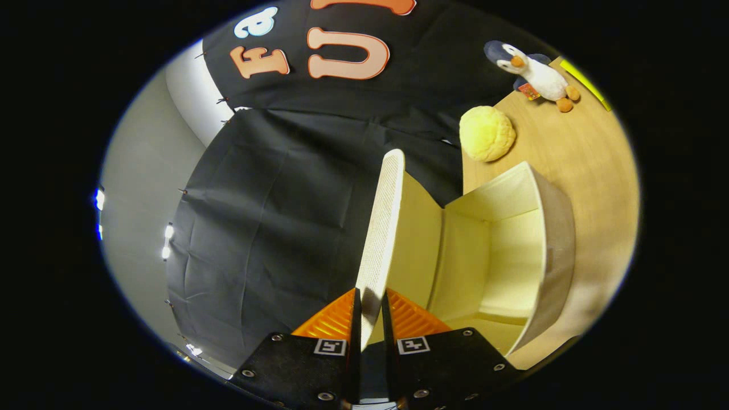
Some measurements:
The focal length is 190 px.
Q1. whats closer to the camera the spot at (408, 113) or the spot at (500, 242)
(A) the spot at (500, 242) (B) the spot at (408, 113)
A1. A

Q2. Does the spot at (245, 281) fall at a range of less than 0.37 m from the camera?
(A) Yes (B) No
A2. B

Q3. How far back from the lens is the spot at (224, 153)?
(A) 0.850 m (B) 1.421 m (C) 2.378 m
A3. A

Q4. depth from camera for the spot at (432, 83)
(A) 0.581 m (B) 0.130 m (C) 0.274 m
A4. A

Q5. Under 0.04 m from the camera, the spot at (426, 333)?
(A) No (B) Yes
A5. A

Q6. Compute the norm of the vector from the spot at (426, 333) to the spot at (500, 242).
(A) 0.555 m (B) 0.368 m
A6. B

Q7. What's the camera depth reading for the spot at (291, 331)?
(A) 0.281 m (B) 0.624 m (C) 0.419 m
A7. B

